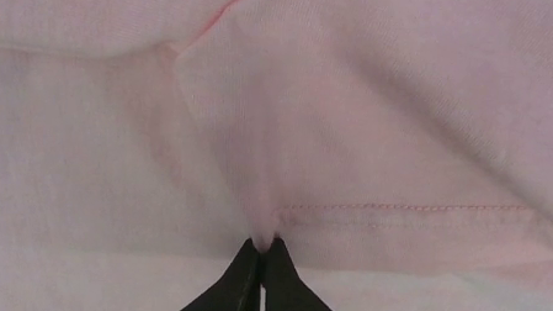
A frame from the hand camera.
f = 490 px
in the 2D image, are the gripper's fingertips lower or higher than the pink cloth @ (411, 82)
Lower
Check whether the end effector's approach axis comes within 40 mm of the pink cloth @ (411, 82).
No
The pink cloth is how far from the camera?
122 mm
